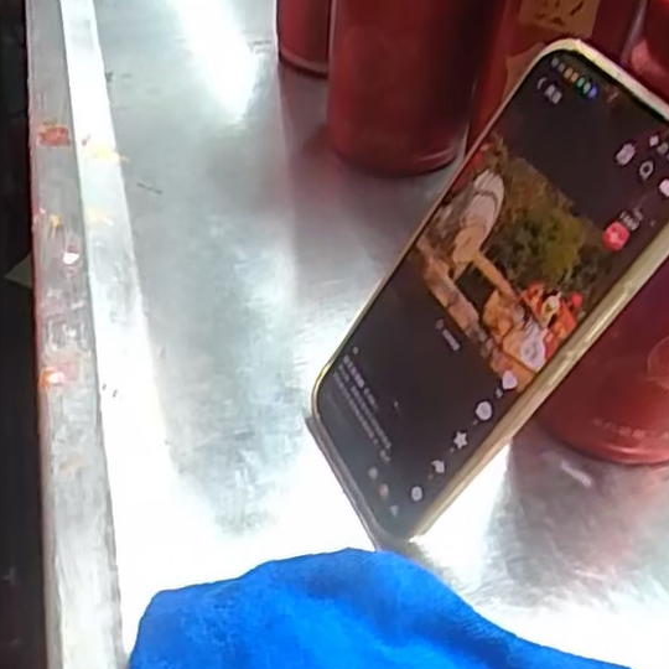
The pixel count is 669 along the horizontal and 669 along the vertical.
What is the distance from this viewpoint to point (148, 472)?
1.025 feet

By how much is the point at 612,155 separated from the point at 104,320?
0.222 metres

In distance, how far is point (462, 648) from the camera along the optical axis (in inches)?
10.04

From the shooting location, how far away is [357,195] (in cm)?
44.3

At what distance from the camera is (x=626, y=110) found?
0.232 m

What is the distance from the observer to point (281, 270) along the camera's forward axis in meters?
0.400

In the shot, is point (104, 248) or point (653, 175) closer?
point (653, 175)

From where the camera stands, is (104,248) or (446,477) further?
(104,248)

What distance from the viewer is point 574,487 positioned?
0.318m

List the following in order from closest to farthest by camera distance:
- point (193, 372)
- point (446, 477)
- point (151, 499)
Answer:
point (446, 477) < point (151, 499) < point (193, 372)

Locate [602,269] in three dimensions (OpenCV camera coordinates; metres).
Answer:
(0.073, -0.018, 0.236)

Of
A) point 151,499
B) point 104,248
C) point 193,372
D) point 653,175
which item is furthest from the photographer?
point 104,248

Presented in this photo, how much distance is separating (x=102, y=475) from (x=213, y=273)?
126 mm

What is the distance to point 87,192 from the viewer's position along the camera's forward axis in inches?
16.99

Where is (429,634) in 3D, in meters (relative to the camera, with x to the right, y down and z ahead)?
(0.029, 0.090, 0.256)

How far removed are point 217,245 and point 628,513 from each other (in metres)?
0.221

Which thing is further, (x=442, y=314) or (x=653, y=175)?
(x=442, y=314)

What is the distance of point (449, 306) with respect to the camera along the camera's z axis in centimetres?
28.1

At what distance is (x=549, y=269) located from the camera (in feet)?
0.821

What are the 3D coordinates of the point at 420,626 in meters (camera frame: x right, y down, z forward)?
(0.026, 0.088, 0.257)

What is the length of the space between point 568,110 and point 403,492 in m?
0.132

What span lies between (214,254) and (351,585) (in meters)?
0.199

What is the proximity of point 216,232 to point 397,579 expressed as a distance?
0.217 meters
